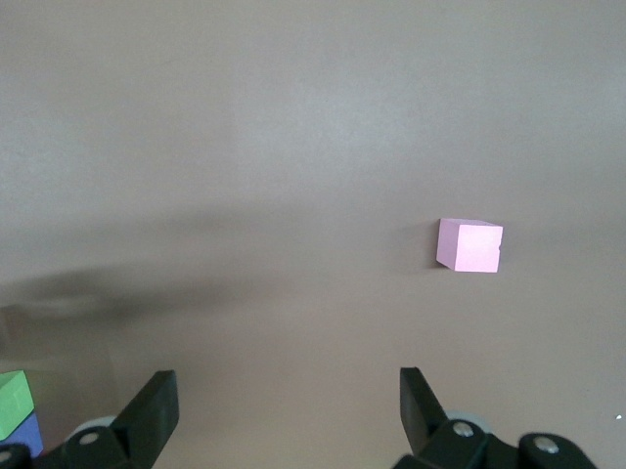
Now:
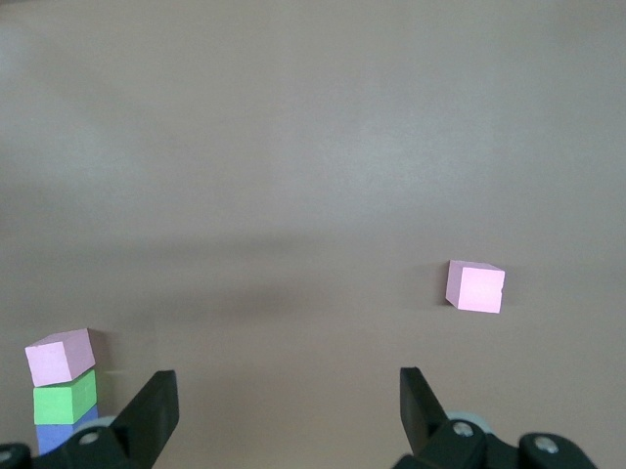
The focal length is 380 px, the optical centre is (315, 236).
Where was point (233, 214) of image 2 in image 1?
[191, 177]
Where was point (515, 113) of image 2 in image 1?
[507, 51]
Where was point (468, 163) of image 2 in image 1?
[458, 109]
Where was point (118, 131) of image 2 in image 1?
[29, 75]
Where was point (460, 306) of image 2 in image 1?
[457, 268]
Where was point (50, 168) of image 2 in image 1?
out of view
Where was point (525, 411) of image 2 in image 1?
[516, 371]
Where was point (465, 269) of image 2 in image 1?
[461, 227]
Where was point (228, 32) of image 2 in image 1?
out of view
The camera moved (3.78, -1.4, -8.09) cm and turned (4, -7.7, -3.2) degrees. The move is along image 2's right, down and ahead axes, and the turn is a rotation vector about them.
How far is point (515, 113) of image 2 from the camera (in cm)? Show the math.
Match in image 1: (507, 51)
Lens distortion: small
Corrected for the turn = (507, 51) rotated by (-4, 7.7, 3.2) degrees = (579, 82)
Shift in x = 579 − 515 = 64 px
Pixels from centre = 579 − 315 = 264 px
Depth = (focal length × move right − pixels from centre × move ahead) ÷ shift = (380 × 3.78 − 264 × (-8.09)) ÷ 64 = (1436.4 − (-2135.76)) ÷ 64 = 3572.16 ÷ 64 = 55.8 cm
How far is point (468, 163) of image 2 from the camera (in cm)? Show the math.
Match in image 1: (458, 109)
Lens distortion: small
Corrected for the turn = (458, 109) rotated by (-4, 7.7, 3.2) degrees = (523, 141)
Shift in x = 523 − 468 = 55 px
Pixels from centre = 523 − 315 = 208 px
Depth = (focal length × move right − pixels from centre × move ahead) ÷ shift = (380 × 3.78 − 208 × (-8.09)) ÷ 55 = (1436.4 − (-1682.72)) ÷ 55 = 3119.12 ÷ 55 = 56.7 cm
